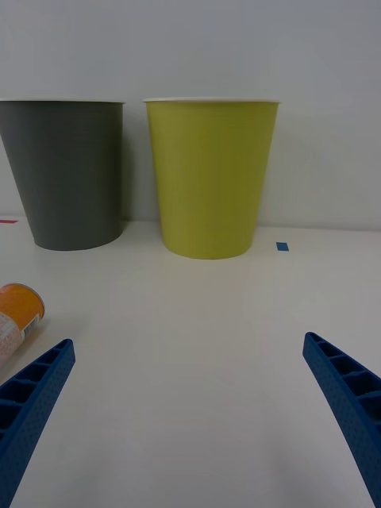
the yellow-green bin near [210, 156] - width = 163 millimetres
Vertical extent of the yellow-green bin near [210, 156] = 222 millimetres
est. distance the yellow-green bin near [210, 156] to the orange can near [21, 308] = 286 millimetres
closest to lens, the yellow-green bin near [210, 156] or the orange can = the orange can
